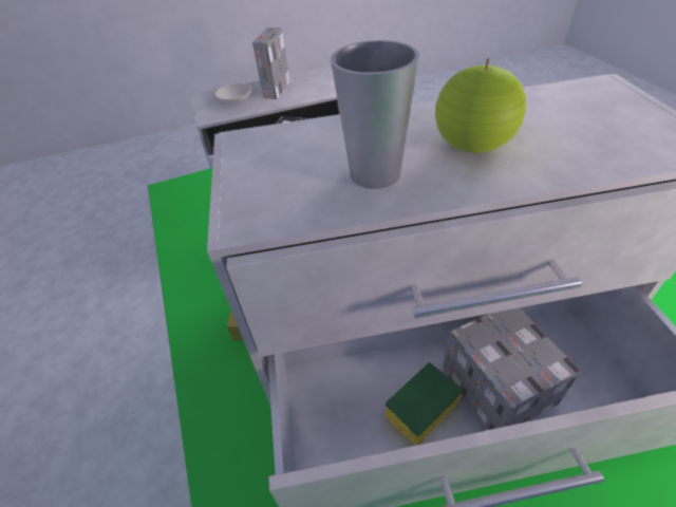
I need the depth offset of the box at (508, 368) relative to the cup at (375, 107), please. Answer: 163 millimeters behind.
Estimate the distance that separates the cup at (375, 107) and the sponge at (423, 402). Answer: Roughly 365 millimeters.
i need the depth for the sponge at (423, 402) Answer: I'd say 523 millimeters.
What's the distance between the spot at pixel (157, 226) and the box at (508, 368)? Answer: Looks like 719 millimeters.
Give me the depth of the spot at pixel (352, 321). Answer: 436 millimeters, roughly.
